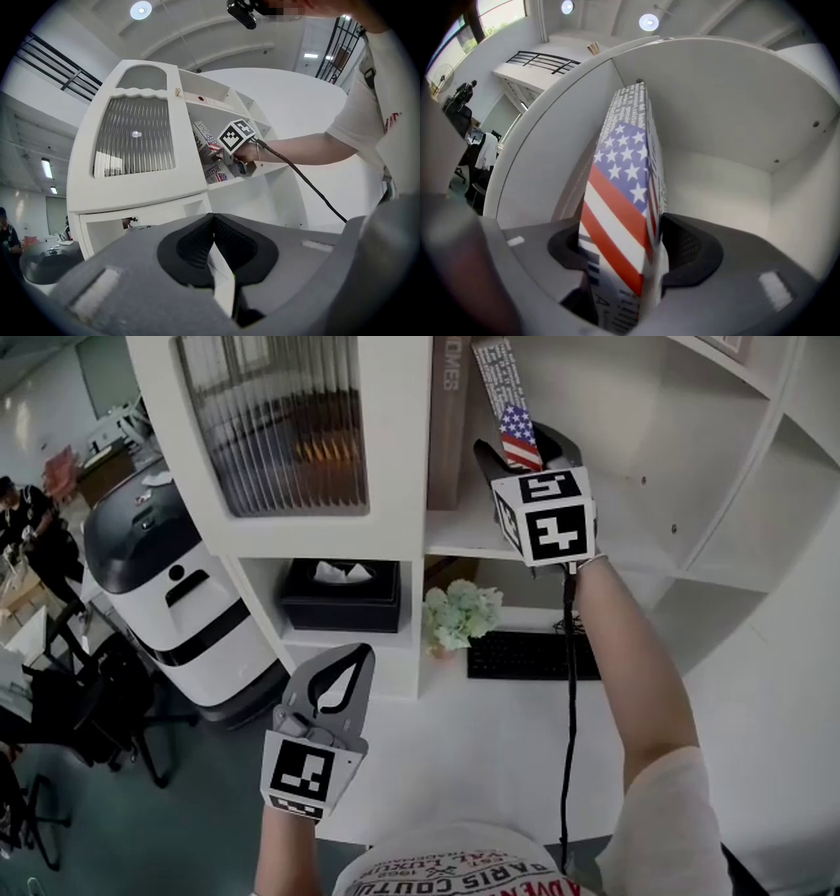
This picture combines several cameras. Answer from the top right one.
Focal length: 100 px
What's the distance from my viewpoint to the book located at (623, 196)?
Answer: About 5.3 centimeters.
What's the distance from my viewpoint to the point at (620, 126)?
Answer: About 8.2 centimeters.
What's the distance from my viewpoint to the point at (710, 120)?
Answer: About 14.2 centimeters.
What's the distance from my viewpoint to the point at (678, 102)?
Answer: About 14.4 centimeters.
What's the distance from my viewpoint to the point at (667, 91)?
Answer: About 13.7 centimeters.
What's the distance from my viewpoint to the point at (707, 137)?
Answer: About 17.7 centimeters.
